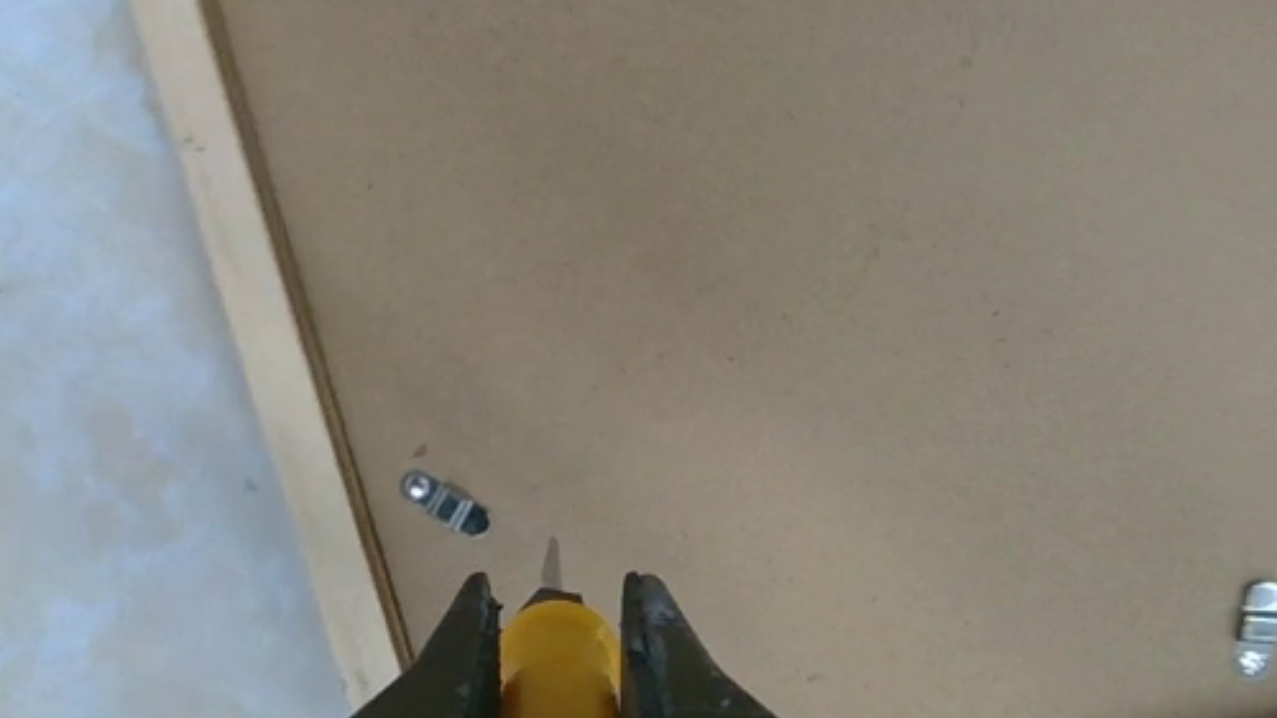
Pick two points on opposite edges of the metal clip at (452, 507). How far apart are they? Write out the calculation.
Real span ≈ 2.4 cm
Edges: (404, 473), (487, 532)
Span in pixels = √((487 − 404)² + (532 − 473)²) = 102 px
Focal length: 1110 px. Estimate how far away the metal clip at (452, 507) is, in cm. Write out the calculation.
Distance = focal length × real span ÷ span in pixels = 1110 × 2.4 ÷ 102 = 26.1 cm
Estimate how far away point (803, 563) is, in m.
0.25
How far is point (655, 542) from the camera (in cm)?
25.6
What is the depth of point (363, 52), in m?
0.24
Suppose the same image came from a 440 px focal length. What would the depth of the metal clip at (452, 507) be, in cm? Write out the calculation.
Distance = focal length × real span ÷ span in pixels = 440 × 2.4 ÷ 102 = 10.4 cm
